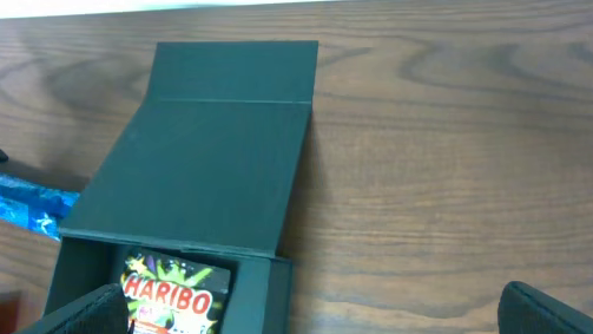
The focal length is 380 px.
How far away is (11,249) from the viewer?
44.2cm

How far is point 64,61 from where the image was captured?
50.2 centimetres

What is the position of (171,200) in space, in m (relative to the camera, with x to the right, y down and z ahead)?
(-0.114, 0.030, 0.352)

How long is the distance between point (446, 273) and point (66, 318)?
33.1 centimetres

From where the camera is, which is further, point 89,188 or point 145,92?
point 145,92

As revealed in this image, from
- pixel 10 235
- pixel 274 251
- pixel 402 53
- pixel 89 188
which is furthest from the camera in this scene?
pixel 10 235

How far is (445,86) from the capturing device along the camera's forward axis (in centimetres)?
39.4

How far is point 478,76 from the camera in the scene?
390 mm

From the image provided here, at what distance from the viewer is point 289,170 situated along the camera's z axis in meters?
0.356

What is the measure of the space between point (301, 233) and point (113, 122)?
0.265 metres

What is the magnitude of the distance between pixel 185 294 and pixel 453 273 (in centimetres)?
25.4

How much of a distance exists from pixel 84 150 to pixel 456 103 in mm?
424

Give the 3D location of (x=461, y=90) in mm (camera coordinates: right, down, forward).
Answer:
(170, -79, 389)

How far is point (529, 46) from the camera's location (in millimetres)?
388

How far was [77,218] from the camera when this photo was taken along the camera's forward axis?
35.0 cm

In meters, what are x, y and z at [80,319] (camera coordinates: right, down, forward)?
(-0.046, 0.033, 0.082)

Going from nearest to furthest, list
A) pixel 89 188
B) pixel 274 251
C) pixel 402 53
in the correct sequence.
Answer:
pixel 274 251 → pixel 89 188 → pixel 402 53

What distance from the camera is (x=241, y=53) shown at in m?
0.453

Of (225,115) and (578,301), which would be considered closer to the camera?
(578,301)

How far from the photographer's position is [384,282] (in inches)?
13.94

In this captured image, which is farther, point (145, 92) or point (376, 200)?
point (145, 92)

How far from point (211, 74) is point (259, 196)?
187mm

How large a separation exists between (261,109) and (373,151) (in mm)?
130
